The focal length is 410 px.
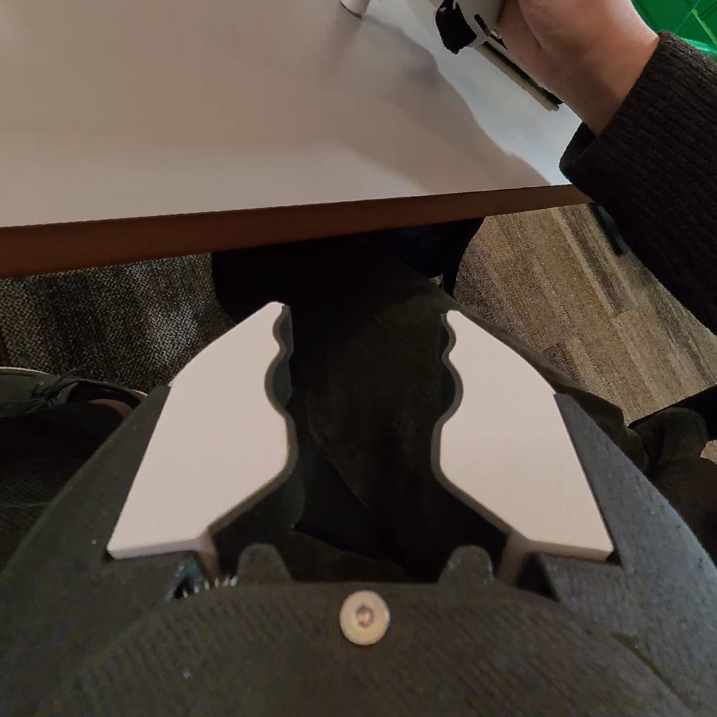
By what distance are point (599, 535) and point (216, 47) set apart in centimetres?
24.2

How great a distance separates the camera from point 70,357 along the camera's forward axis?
0.751m

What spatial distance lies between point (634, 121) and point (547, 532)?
0.251 metres

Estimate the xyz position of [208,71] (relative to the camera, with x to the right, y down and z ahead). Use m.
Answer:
(-0.069, -0.133, 0.184)

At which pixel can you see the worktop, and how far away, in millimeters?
[149, 93], 167 millimeters

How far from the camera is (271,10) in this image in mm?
215

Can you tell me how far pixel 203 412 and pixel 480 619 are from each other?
2.50 inches

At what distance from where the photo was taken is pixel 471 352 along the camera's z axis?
104 millimetres

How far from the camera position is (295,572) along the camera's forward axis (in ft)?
0.734

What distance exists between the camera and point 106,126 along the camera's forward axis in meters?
0.155

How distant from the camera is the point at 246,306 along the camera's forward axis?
223 millimetres

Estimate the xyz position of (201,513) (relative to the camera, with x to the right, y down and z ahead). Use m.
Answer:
(-0.026, 0.025, 0.068)

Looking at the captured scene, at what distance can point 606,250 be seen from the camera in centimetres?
171.6

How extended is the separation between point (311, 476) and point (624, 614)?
0.225 m

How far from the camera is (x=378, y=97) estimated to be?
0.233m
